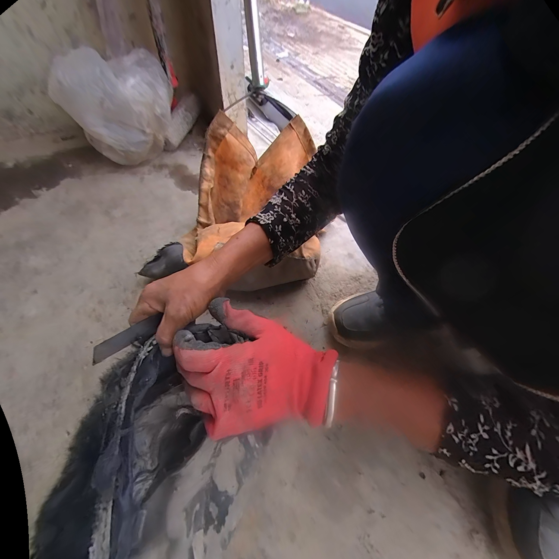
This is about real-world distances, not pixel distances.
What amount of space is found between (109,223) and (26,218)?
8.44 inches

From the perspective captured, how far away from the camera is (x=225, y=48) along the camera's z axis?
612 mm

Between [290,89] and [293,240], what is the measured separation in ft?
5.265

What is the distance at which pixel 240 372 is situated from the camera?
0.209 meters

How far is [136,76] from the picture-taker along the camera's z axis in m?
0.596

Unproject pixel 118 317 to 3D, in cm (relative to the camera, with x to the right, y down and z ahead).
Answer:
(-31.6, 7.4, 47.1)

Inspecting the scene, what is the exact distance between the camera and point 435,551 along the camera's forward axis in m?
0.317

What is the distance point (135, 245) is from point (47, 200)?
306 millimetres

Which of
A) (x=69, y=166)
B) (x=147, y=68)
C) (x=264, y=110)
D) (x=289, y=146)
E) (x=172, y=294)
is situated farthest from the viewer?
(x=264, y=110)

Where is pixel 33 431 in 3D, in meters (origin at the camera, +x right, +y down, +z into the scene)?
(-0.367, 0.227, 0.358)

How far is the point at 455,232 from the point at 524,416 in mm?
159

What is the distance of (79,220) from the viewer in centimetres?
59.9

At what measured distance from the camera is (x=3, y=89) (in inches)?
27.56

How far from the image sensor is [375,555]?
31.0 centimetres

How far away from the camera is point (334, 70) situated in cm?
170.4

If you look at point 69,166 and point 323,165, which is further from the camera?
point 69,166

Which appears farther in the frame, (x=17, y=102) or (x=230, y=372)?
(x=17, y=102)

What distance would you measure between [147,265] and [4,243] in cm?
36.9

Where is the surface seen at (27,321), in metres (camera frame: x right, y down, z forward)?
(-0.484, 0.081, 0.461)

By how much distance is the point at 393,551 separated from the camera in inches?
12.33

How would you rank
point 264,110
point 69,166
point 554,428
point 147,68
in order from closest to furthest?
point 554,428
point 147,68
point 69,166
point 264,110

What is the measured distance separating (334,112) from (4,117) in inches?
55.77

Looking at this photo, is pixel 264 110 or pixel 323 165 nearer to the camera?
pixel 323 165
